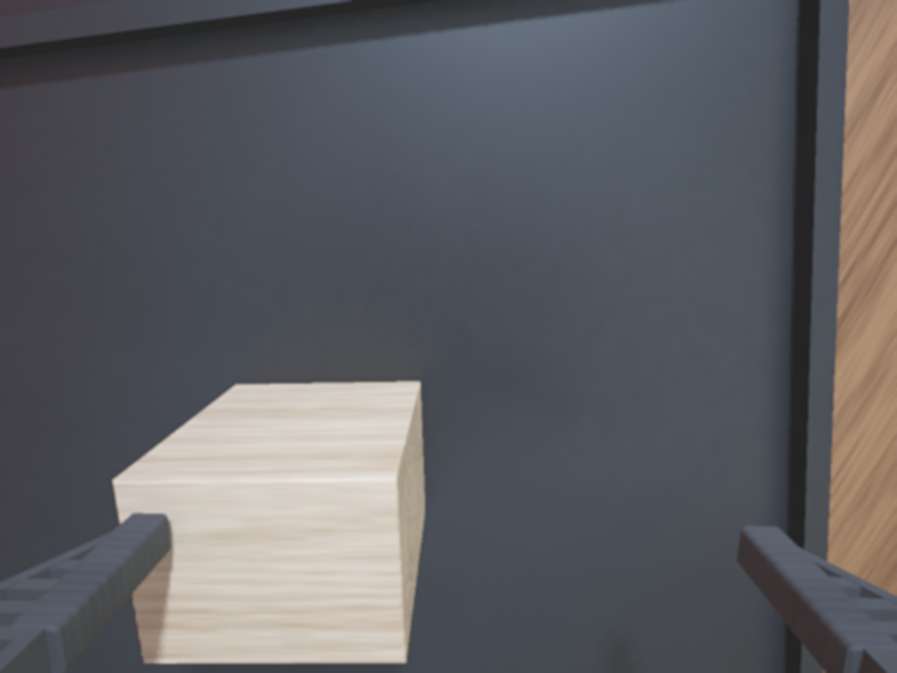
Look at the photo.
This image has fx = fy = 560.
### Tell me whether the jaws would still fall short of the tray near (x=457, y=254) once pushed 40 mm along their axis. (yes/no)
yes

### Tell me the sideways offset of the block near (x=285, y=526) relative to the end effector.
31 mm to the left

### The tray near (x=457, y=254) - up or down from the tool axis in the wrist image?
up

### How far left/right, up/down and in/out from the fingertips is pixel (x=199, y=41)?
64 mm to the left; 100 mm up; 60 mm forward

### I'm the arm. In my wrist camera, how far is pixel (x=739, y=128) above or below where I'm pointing?
79 mm up

### Is pixel (x=808, y=279) left or right of the gripper, and by how much?
91 mm to the right

### Please say whether pixel (x=739, y=128) lies to the right of the robot's hand. (yes/no)
yes

### How much does the wrist need to advance for the fingertips to be even with pixel (x=808, y=279)?
53 mm

